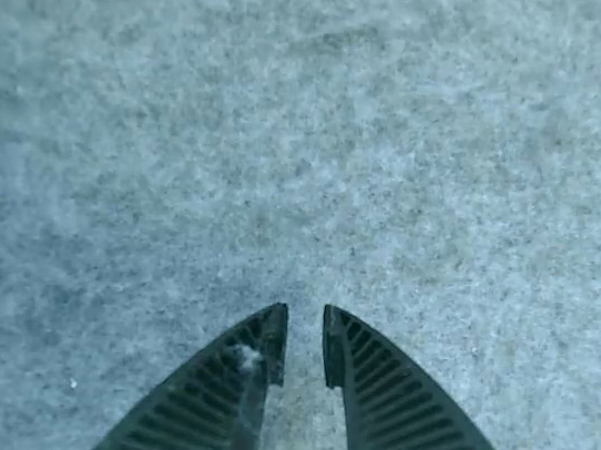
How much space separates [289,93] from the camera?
167 millimetres

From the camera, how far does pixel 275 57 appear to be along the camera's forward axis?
16.8 centimetres

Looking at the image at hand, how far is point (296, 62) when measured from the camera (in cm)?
16.9

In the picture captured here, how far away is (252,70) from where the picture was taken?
0.166m

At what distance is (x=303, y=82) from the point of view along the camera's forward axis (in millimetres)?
168

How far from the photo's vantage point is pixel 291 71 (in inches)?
6.61
